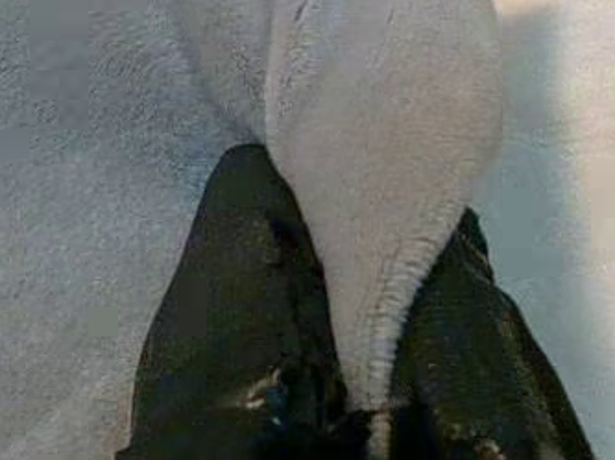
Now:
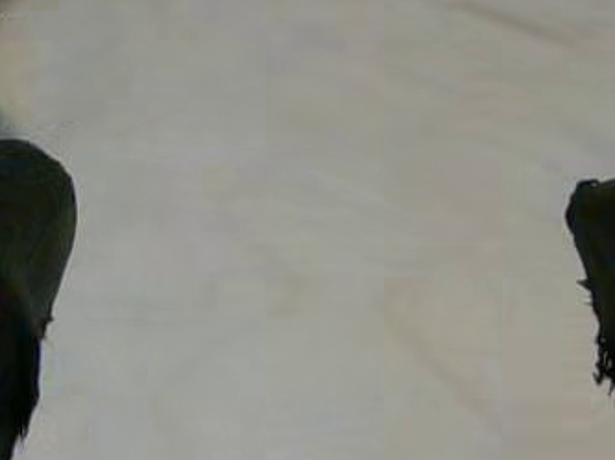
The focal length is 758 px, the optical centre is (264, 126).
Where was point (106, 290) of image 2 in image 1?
out of view
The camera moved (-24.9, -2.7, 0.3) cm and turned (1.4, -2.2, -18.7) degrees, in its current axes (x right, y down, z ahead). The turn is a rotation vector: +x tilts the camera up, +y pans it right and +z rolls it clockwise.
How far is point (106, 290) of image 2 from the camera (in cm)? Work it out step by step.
Same point in image 1: out of view, so can't triangulate
Estimated depth ~ 37.8 cm
